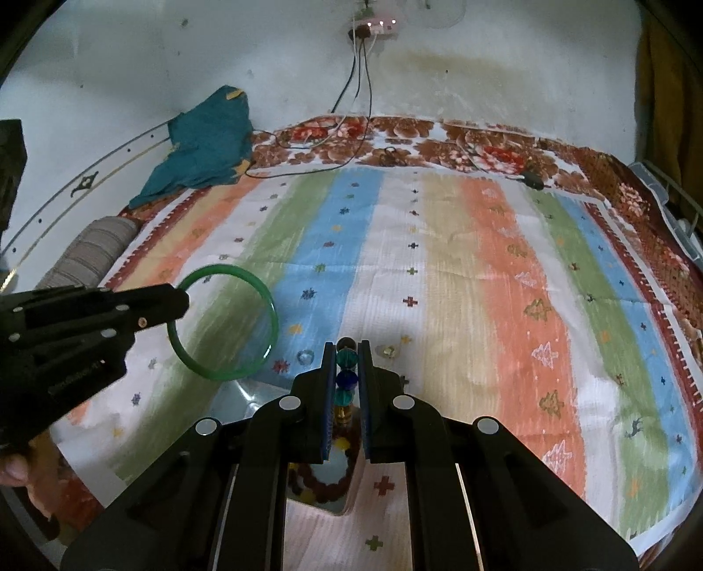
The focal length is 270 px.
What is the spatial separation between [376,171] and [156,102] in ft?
3.654

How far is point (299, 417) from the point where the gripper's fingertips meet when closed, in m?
0.061

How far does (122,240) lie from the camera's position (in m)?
0.543

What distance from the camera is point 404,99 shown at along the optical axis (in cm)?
79.2

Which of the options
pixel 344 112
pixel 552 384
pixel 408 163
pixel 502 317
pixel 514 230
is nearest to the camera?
pixel 552 384

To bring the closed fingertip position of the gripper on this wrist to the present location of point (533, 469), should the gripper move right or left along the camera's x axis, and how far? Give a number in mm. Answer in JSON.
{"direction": "right", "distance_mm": 42}

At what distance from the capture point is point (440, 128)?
77.0 centimetres

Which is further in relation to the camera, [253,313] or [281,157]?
[281,157]

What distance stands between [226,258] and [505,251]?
0.498 m

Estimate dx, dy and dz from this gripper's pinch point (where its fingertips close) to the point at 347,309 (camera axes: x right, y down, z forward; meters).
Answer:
(-0.005, -0.007, 0.227)

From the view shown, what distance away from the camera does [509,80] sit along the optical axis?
61.4cm

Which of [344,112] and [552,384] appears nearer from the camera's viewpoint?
[552,384]

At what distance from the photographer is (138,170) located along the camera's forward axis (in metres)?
0.791

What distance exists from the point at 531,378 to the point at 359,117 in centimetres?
98.3

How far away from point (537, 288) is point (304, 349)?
0.354 metres

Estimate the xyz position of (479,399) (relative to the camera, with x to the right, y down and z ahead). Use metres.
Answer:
(0.138, 0.122, 0.251)

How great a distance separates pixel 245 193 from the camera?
65.2 centimetres

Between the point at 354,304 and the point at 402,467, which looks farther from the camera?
the point at 354,304

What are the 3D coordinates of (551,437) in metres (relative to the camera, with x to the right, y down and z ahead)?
(0.219, 0.164, 0.200)

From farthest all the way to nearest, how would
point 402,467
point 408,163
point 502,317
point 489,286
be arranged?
point 408,163, point 489,286, point 502,317, point 402,467

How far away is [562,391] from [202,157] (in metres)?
1.085

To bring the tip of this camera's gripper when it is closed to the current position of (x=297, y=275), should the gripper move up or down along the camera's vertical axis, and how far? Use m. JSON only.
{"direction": "up", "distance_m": 0.055}

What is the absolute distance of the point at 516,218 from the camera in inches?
19.03

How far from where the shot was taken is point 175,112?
2.958 ft

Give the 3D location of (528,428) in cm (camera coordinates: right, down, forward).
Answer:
(19.1, 15.2, 21.6)

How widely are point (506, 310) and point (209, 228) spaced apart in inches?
23.69

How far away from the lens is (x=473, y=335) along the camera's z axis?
1.011 feet
